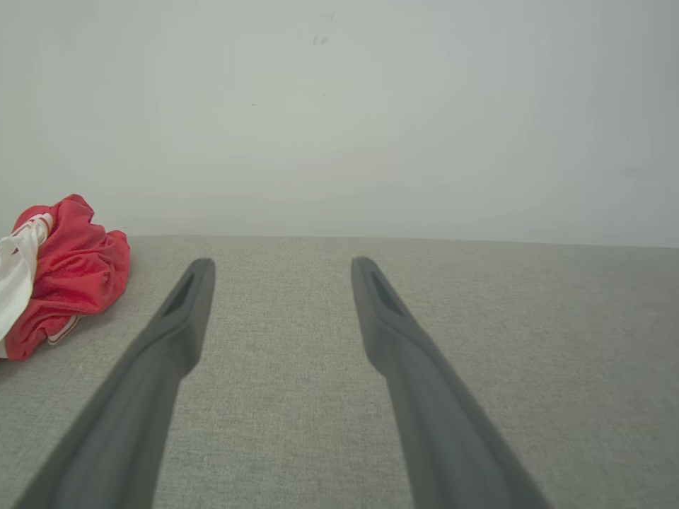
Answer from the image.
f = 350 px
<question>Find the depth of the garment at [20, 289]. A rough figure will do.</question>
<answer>24 cm</answer>
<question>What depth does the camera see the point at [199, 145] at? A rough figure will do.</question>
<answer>57 cm</answer>
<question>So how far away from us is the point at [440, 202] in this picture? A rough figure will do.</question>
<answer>65 cm</answer>
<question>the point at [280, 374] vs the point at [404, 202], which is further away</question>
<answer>the point at [404, 202]</answer>
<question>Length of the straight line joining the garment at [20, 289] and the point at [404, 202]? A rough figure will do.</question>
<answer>56 cm</answer>
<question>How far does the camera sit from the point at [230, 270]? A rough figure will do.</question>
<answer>39 cm</answer>
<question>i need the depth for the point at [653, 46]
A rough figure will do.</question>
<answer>55 cm</answer>
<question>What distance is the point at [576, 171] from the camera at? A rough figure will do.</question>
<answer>64 cm</answer>
